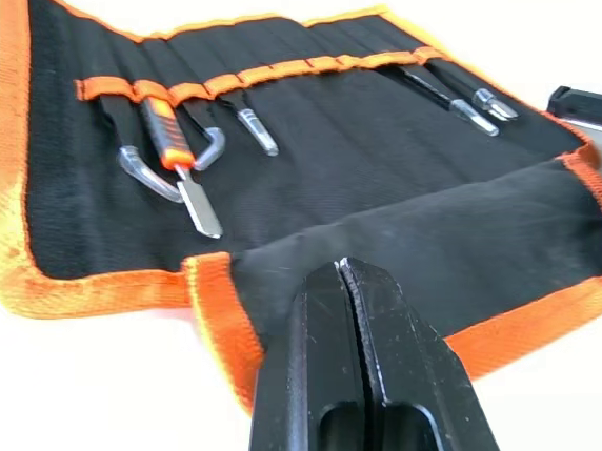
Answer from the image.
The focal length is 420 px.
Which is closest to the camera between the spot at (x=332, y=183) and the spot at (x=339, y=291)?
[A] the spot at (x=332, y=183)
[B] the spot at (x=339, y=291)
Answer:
[B] the spot at (x=339, y=291)
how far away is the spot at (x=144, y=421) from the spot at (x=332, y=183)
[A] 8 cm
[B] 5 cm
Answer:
[A] 8 cm
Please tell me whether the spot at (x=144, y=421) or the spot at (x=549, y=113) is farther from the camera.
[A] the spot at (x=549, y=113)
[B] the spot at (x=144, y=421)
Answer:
[A] the spot at (x=549, y=113)
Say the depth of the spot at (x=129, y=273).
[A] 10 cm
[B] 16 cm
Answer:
[A] 10 cm
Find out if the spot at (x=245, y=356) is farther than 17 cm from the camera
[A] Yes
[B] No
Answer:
[B] No
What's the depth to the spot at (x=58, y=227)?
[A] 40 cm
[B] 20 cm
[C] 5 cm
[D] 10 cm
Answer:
[D] 10 cm
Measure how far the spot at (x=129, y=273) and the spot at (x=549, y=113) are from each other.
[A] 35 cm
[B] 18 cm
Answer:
[B] 18 cm
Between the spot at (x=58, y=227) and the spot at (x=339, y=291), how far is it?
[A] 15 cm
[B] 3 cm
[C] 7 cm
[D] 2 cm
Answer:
[C] 7 cm
